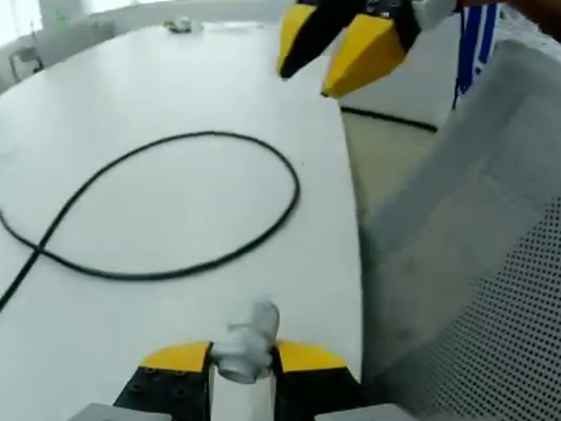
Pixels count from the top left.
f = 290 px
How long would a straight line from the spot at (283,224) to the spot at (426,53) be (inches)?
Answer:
100.9 in
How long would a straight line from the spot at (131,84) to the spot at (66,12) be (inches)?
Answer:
103.3 in
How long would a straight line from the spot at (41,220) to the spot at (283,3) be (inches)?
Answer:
99.7 in
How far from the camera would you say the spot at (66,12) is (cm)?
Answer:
175.8 cm
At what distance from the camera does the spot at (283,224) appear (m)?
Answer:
0.296 m
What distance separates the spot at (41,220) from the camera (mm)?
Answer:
252 mm
